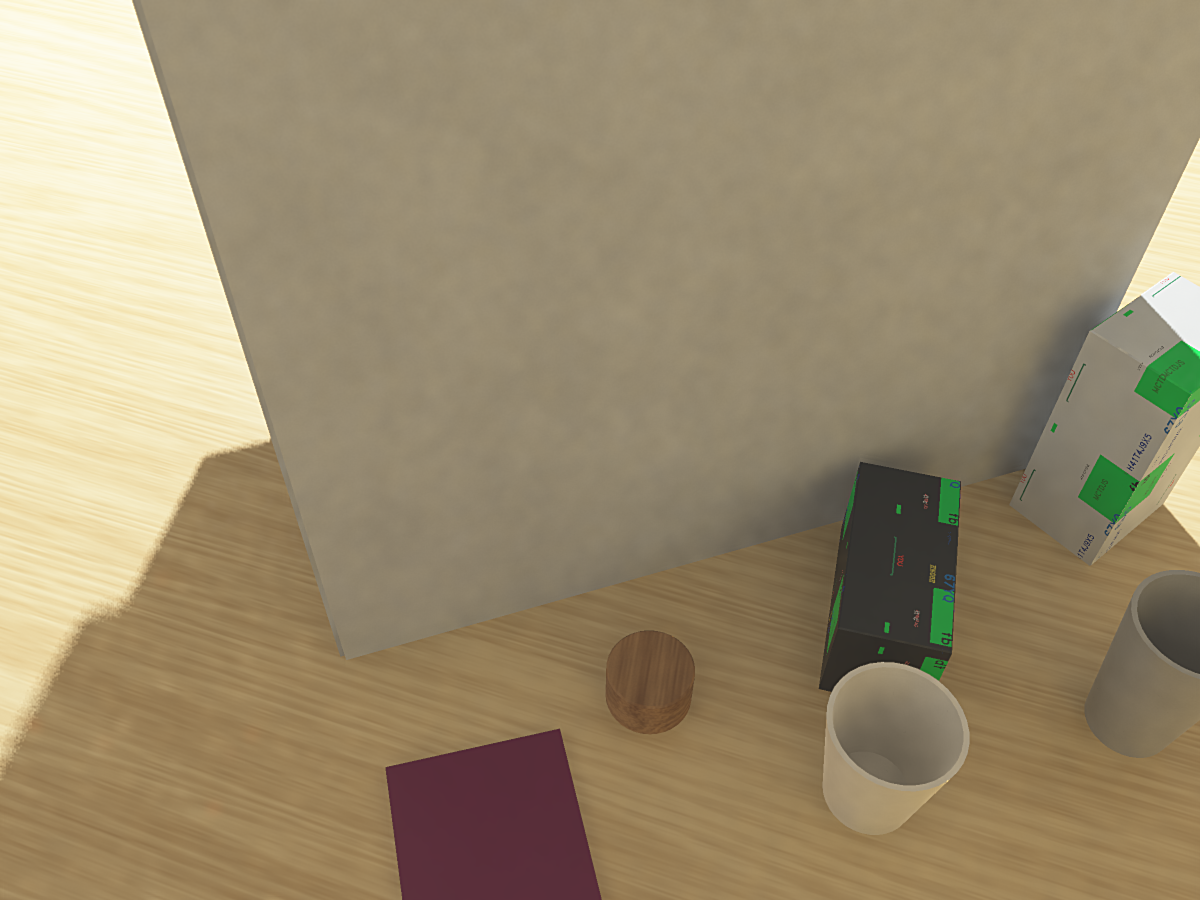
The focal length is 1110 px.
Q1. I'd like to know the distance between the cylinder at column 649, row 682 and the cup at column 1143, row 679. Give it in cm. No need to be exact.
A1. ~26 cm

Q2. I'd like to know the distance between the box at column 1120, row 424 and the point at column 657, row 564. Give it in cm. No need to be exact.
A2. ~29 cm

Q3. I'd like to know the distance between the point at column 1131, row 222 and the point at column 943, row 605. Give it in cm. No need to be exact.
A3. ~24 cm

Q4. I'd like to know the distance between the point at column 1115, row 77 and the point at column 1192, row 172. Give it in cm. No need to be exact.
A4. ~58 cm

Q5. I'd like to know the distance between the point at column 658, row 512 and the point at column 51, row 54. Give it in cm. No need to be exact.
A5. ~89 cm

Q6. How far is the box at column 1120, row 424 from where the picture was taken in cm? No need to be exact.
A6. 65 cm or so.

Q7. Range to the cup at column 1143, row 679 in cm? No need to be exact.
A7. Depth: 58 cm.

